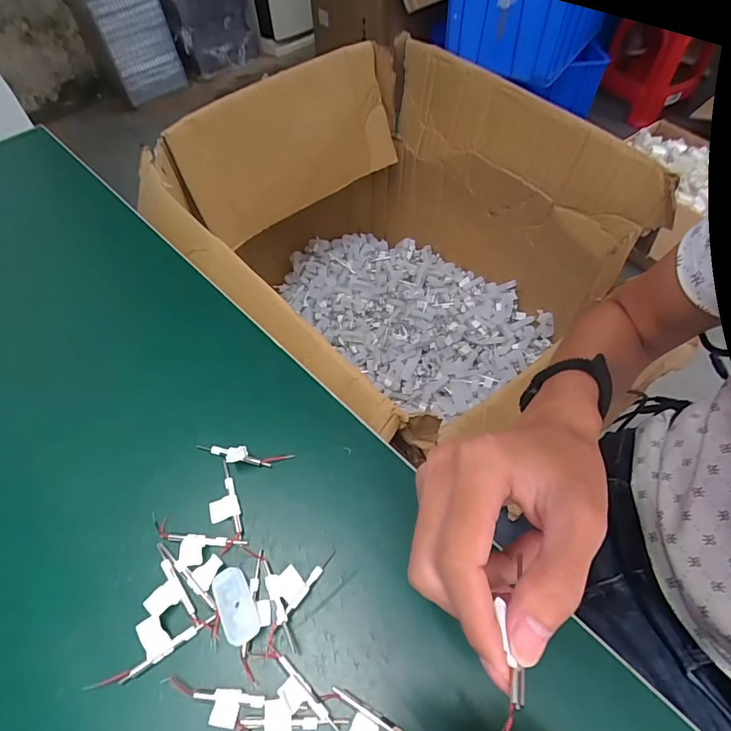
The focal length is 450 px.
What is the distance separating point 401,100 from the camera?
0.72 meters

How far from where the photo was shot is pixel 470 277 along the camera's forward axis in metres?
0.83

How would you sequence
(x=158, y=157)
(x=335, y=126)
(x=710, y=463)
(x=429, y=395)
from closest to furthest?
(x=710, y=463) → (x=158, y=157) → (x=335, y=126) → (x=429, y=395)

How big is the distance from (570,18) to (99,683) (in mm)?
1655

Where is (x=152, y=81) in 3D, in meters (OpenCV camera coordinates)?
(-0.567, -0.755, 1.199)

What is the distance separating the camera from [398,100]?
71.9 cm

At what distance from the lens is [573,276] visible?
64.1cm

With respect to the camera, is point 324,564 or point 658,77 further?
point 658,77

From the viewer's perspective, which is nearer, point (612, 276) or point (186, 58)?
point (612, 276)

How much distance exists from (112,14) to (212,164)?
501mm

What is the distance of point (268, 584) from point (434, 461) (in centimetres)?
14.0

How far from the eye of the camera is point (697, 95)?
1367mm

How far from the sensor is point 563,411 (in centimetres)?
26.1

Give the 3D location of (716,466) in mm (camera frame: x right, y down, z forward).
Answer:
(312, 89, 396)

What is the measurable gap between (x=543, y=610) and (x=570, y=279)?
0.58 meters

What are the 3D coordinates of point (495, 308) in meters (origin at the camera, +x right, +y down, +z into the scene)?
(0.229, -0.100, 0.785)

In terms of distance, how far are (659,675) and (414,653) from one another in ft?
0.99

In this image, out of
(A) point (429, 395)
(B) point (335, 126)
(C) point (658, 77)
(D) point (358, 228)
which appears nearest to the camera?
(B) point (335, 126)

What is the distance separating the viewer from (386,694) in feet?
0.84

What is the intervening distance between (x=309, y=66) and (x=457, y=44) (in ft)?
3.13

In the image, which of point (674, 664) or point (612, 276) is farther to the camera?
point (612, 276)

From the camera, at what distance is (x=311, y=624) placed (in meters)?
0.28

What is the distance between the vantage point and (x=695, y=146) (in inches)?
47.45
